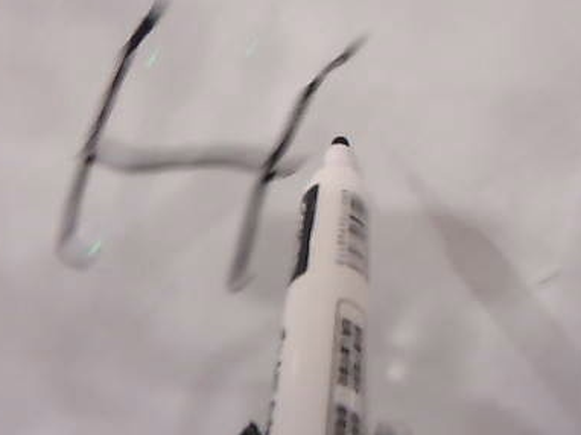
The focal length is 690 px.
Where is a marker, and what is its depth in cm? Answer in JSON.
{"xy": [315, 429], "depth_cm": 9.3}
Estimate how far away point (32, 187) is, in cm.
22.5
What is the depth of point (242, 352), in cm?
22.9
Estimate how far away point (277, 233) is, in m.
0.211
